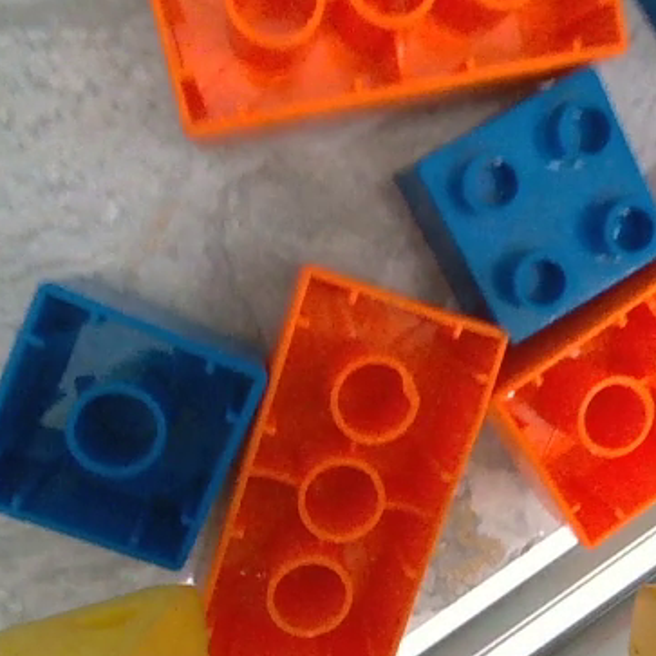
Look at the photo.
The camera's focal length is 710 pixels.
Question: Reading the photo row by row from the bottom, which of the blue brick located at (534, 208) or the orange brick located at (618, 402) would you reach first?
Answer: The orange brick

Question: Suppose a robot must pull the blue brick located at (534, 208), not push it, so it lines up with the image centre. Which side of the blue brick located at (534, 208) should the gripper hold, right or left?
Answer: Left

